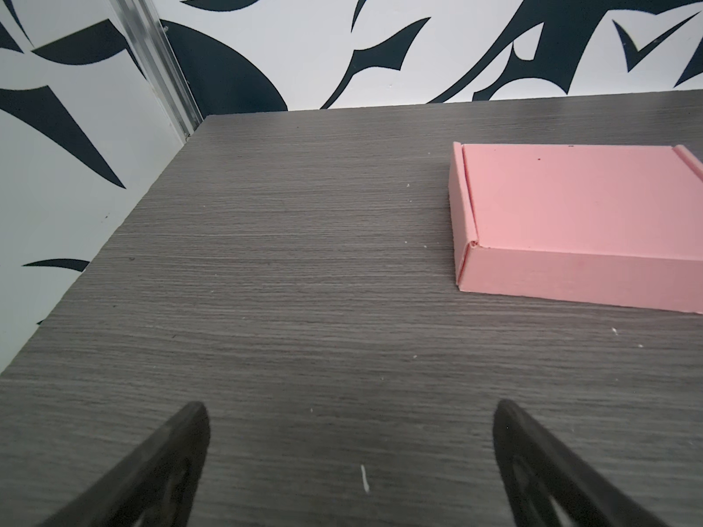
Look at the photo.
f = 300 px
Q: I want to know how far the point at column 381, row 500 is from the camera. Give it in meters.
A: Approximately 0.140 m.
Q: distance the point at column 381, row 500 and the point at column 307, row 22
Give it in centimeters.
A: It's about 44.7 cm.
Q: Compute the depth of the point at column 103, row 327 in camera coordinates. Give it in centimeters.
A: 21.3 cm.
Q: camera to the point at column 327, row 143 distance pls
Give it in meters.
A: Around 0.340 m.
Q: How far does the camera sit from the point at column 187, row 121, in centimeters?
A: That's 43.5 cm.
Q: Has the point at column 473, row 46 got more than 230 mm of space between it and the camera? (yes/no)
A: yes
